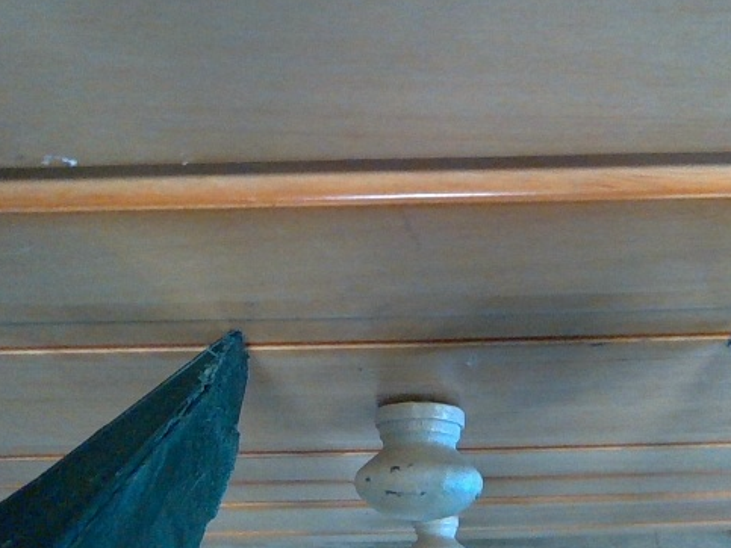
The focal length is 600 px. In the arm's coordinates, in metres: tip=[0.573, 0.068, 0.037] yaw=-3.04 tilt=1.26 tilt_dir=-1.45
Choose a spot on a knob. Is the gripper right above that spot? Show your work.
Knob: pixel (418, 474)
Spot straight below the gripper: (477, 342)
Gap right in the image ≈ -0.011 m
Gap up in the image ≈ -0.014 m
Image right, in the arm's axes = (cos(yaw), sin(yaw)) = (cos(-3.04), sin(-3.04)) = (-0.995, -0.101)
Image up, in the arm's axes = (-sin(yaw), cos(yaw)) = (0.101, -0.995)
Move = gap right · image right + gap up · image up = -0.011 · (-0.995, -0.101) + (-0.014) · (0.101, -0.995) = (0.010, 0.015) m
New position = tip + move = (0.573, 0.068) + (0.010, 0.015) = (0.583, 0.083) m
Length of the move = √(0.010² + 0.015²) = 0.018 m
Lined up (within 0.02 m)? 0.018 < 0.02, so yes
